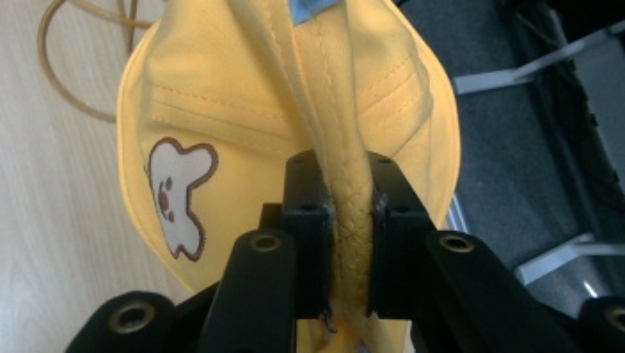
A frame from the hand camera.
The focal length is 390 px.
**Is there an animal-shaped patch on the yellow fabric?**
Yes, there is a white animal-shaped patch with a brown outline on it.

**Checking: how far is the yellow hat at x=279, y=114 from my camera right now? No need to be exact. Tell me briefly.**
Somewhere near 122 millimetres.

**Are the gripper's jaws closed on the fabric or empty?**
Closed on the fabric

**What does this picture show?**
A black gripper is pinching a yellow fabric hat with a white animal patch on it, above a light wood-look surface.

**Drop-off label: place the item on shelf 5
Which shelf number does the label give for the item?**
Shelf 5

